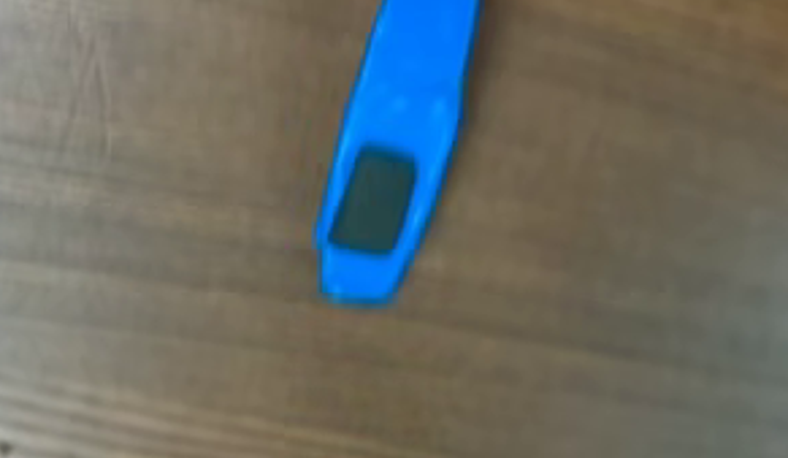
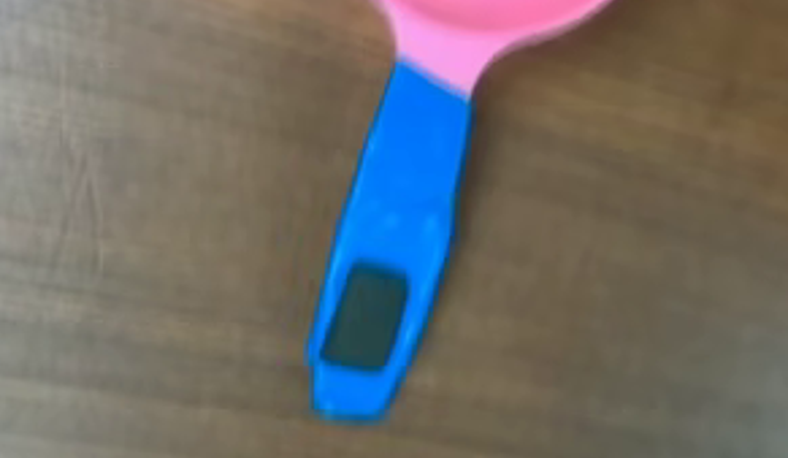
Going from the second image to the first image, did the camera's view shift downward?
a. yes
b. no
a. yes
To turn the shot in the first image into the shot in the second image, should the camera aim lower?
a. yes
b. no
b. no
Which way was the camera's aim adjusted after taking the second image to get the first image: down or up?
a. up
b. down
b. down
